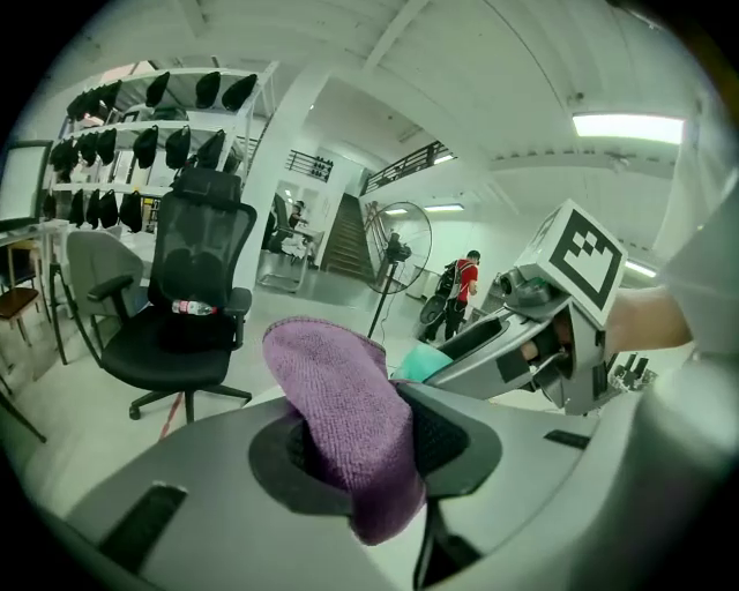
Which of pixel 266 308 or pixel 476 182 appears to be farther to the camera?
pixel 476 182

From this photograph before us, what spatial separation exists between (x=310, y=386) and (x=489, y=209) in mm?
4360

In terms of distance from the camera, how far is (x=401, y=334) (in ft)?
8.304

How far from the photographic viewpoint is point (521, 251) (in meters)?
2.501

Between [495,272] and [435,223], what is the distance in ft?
7.346

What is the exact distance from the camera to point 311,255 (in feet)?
5.952

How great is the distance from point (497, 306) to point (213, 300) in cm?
357.2

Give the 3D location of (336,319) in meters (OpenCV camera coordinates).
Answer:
(-0.446, 0.268, 2.008)

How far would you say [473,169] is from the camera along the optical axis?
202.6 centimetres

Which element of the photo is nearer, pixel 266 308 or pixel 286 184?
pixel 266 308

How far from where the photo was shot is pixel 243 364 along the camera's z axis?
3.393 ft

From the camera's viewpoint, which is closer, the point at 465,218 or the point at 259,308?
the point at 259,308

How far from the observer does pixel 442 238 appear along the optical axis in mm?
4088

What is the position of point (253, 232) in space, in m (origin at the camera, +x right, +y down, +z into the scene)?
(-1.044, -0.552, 1.279)

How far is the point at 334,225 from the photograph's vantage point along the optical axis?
11.312 ft

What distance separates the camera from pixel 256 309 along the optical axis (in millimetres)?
1608

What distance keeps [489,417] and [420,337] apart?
9.194 feet
